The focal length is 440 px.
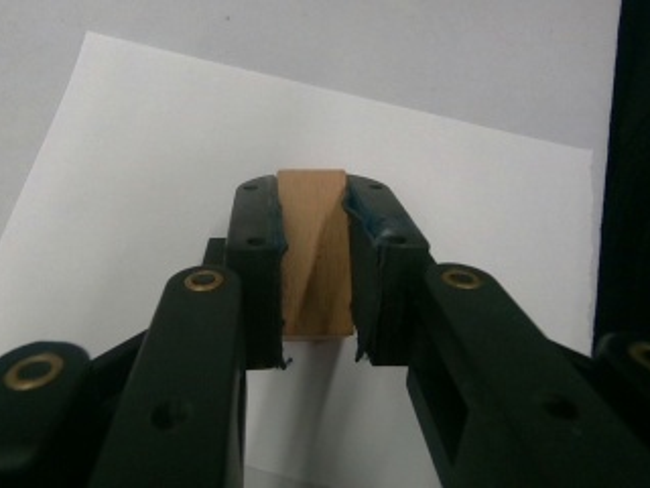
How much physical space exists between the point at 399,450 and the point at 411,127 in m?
0.085

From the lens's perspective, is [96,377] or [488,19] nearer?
[96,377]

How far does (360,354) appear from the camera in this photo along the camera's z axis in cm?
9.3

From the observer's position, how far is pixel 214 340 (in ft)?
0.202

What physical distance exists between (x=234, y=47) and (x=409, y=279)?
0.090m

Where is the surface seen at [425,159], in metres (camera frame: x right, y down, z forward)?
(0.028, -0.023, 0.125)

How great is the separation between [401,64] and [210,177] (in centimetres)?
6.6

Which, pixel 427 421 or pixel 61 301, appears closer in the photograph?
pixel 427 421

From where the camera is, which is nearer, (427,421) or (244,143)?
(427,421)

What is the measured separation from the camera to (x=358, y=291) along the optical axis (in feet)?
0.308

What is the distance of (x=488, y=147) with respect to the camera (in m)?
0.128

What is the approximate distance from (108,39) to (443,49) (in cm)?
10.1

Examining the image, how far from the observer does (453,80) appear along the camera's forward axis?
133 millimetres

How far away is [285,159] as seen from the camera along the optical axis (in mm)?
121

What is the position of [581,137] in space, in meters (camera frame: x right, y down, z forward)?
(0.073, -0.030, 0.132)

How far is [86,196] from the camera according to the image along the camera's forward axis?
0.113 meters

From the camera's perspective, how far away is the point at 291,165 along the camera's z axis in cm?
12.1

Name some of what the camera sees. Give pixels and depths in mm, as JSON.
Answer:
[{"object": "small wooden block", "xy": [315, 249], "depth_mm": 99}]
